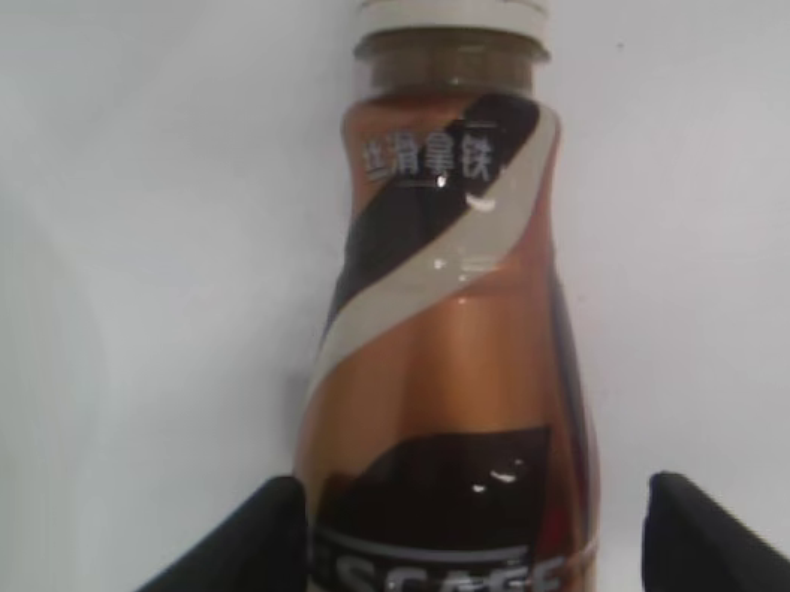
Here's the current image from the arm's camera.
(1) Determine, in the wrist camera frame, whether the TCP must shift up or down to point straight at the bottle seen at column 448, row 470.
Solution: Up
